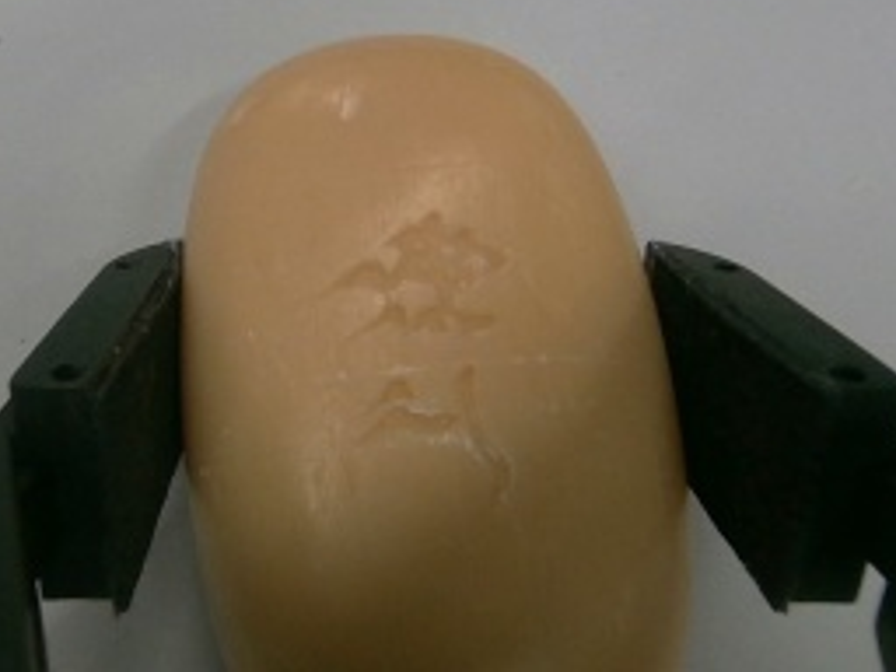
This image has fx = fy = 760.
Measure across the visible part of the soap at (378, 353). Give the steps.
Real span ≈ 5.3 cm
Endpoints: (183, 353), (663, 353)
Span in pixels = 663 − 183 = 480 px
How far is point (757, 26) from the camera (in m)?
0.130
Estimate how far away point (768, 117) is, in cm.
12.5
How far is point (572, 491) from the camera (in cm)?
7.3
